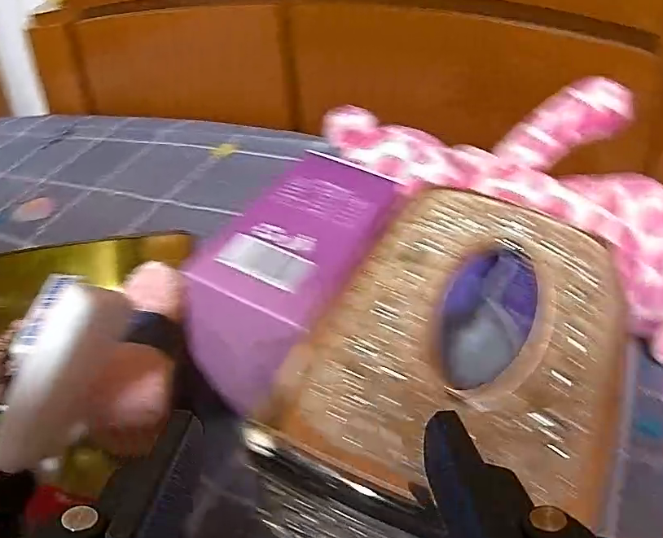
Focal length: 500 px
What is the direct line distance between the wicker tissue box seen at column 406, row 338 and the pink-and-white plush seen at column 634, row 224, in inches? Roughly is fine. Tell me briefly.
Just about 6 in.
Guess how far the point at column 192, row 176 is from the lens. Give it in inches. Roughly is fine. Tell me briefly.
It's 19 in away.
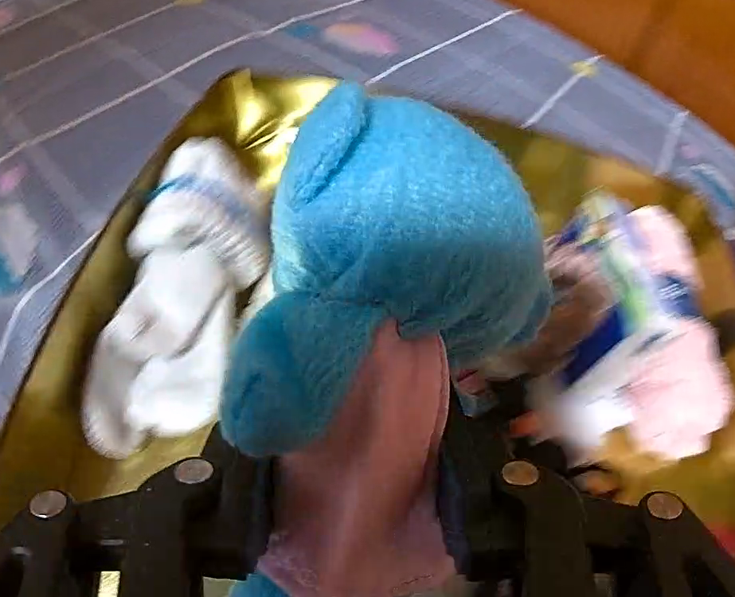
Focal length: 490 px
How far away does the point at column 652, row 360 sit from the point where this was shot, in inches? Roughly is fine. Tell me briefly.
Around 7 in.
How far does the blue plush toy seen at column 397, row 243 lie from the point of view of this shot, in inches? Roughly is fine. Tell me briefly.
I'd estimate 3 in.
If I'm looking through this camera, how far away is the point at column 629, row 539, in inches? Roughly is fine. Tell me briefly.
3 in or so.
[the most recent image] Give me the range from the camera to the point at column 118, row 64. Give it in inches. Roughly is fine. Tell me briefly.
Estimated at 11 in.
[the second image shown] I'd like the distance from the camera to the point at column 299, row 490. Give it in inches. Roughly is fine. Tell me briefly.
Around 3 in.
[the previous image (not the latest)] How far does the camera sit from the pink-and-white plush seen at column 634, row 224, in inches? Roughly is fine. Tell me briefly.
Maybe 9 in.
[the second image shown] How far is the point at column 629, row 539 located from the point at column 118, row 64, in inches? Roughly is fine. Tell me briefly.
Roughly 15 in in a straight line.
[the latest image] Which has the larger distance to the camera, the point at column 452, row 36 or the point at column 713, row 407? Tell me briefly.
Farther: the point at column 452, row 36
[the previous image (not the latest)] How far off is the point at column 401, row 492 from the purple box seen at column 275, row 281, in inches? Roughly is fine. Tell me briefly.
That's roughly 4 in.
